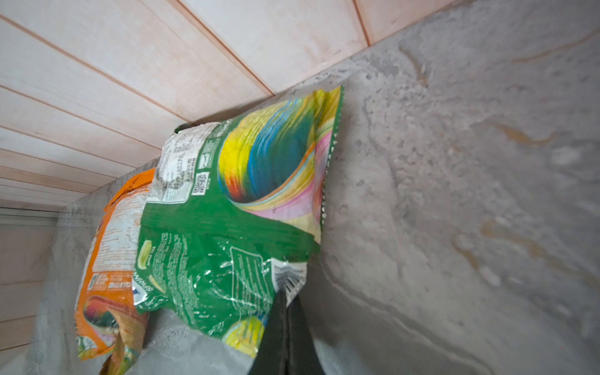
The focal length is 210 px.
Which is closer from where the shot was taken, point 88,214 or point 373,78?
point 373,78

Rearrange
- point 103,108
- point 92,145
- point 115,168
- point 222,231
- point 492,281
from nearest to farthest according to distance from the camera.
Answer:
point 492,281, point 222,231, point 103,108, point 92,145, point 115,168

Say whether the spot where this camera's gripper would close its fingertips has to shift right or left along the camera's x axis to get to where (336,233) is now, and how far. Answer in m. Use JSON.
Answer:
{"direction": "right", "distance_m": 0.023}

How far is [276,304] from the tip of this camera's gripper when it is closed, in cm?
1.8

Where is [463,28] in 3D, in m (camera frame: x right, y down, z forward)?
(0.071, -0.058, 0.084)

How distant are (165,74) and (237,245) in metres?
0.12

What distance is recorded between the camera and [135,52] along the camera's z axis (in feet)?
0.42

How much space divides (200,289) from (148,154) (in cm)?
21.1

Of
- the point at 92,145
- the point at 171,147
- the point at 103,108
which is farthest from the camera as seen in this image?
the point at 92,145

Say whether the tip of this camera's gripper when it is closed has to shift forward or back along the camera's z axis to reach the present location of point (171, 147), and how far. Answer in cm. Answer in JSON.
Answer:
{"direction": "forward", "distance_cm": 4.8}

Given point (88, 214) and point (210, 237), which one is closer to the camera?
point (210, 237)

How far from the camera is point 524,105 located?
0.07 meters

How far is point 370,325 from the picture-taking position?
0.09 metres

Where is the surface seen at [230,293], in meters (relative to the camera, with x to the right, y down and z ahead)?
(-0.024, 0.043, 0.089)

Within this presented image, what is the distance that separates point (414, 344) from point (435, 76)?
0.320 feet

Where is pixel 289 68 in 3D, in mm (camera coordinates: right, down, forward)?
(1, -67, 129)

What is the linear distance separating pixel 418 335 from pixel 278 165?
0.08m

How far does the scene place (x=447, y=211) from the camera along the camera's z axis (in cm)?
7.7

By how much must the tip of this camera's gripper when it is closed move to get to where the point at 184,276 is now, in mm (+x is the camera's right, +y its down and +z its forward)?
(-51, -9, 8)

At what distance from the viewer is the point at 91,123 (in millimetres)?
194

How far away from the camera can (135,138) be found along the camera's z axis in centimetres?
21.6

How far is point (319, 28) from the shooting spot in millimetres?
109

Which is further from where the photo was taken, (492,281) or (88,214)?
(88,214)

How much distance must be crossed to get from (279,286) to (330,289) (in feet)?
0.10

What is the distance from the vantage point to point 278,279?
3.15 inches

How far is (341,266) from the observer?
0.315 feet

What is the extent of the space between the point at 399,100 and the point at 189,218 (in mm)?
117
